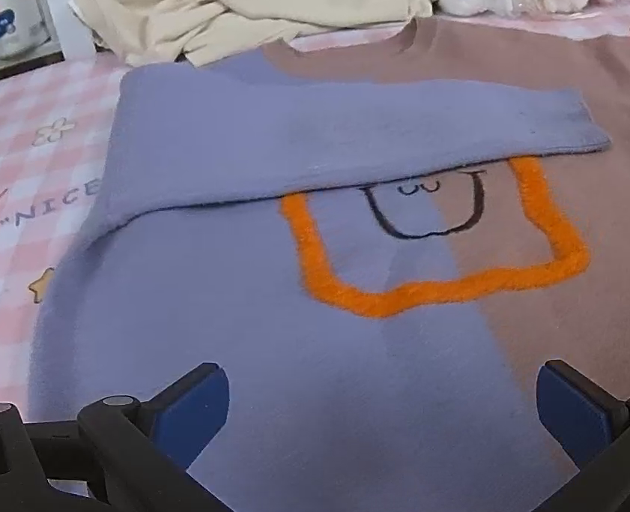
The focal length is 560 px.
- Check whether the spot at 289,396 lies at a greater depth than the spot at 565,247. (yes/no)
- No
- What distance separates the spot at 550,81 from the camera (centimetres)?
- 36.0 cm
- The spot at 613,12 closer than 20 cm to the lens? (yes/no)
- No
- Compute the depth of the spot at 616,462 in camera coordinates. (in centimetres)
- 7.1 cm
